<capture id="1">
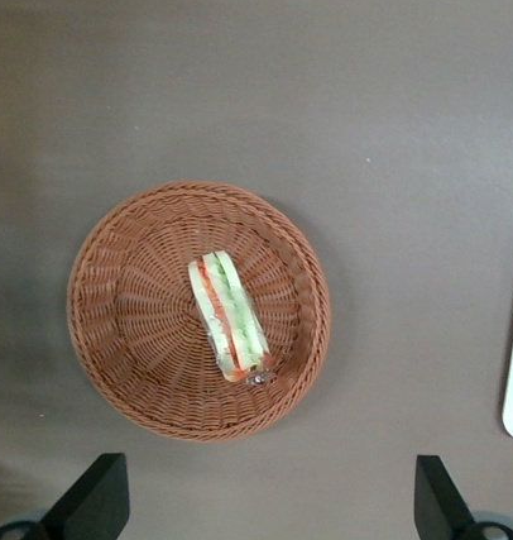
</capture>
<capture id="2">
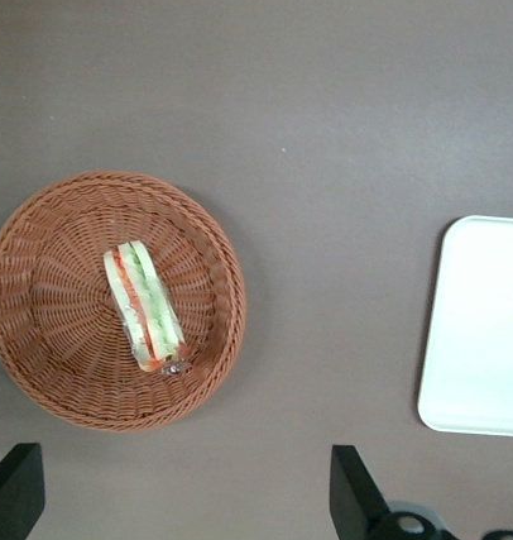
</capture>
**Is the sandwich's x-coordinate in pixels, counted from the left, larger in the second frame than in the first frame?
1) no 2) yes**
1

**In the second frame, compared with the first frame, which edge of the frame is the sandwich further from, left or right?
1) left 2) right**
2

